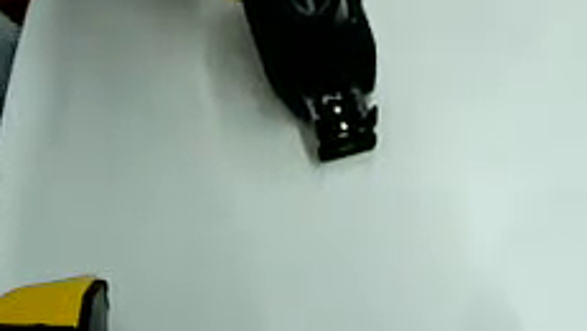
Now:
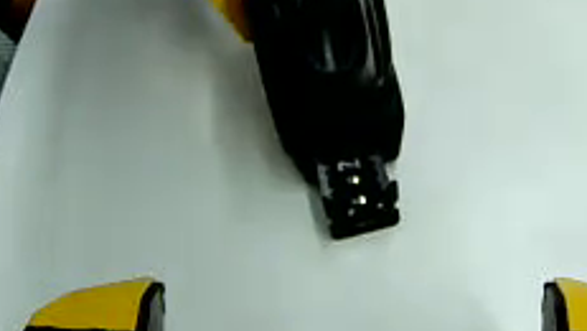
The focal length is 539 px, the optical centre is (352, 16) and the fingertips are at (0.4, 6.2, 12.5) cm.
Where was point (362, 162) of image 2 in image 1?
[344, 94]
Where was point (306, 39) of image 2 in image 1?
out of view
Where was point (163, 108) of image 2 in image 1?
[158, 71]
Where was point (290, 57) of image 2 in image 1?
[276, 7]
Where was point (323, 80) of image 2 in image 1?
[305, 21]
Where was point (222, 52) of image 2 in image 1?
[211, 13]
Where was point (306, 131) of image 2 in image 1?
[292, 68]
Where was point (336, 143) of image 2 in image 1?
[320, 76]
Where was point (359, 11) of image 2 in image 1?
out of view
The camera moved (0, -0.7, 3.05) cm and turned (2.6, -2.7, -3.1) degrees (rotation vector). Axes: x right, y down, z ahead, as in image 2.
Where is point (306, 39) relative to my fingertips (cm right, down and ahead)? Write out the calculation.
Same point in image 1: out of view, so can't triangulate
Depth ~ 16.8 cm
Right of the camera = (x - centre x) * depth / focal length = (306 - 352) * 16.8 / 539 = -1.4 cm
Down from the camera = (y - centre y) * depth / focal length = (39 - 16) * 16.8 / 539 = 0.7 cm
Offset = (right, down, depth) - fingertips = (-1.4, 0.7, 16.8) - (0.4, 6.2, 12.5) = (-1.8, -5.5, 4.3) cm
If I closed now, would that point be between the fingertips? no
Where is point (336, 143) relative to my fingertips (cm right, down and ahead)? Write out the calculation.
Same point in image 1: (320, 76)
Lens distortion: too large to triangulate
Depth ~ 17.4 cm
Right of the camera = (x - centre x) * depth / focal length = (336 - 352) * 17.4 / 539 = -0.5 cm
Down from the camera = (y - centre y) * depth / focal length = (143 - 16) * 17.4 / 539 = 4.1 cm
Offset = (right, down, depth) - fingertips = (-0.5, 4.1, 17.4) - (0.4, 6.2, 12.5) = (-0.9, -2.1, 4.9) cm
If I closed now, would that point be between the fingertips? no
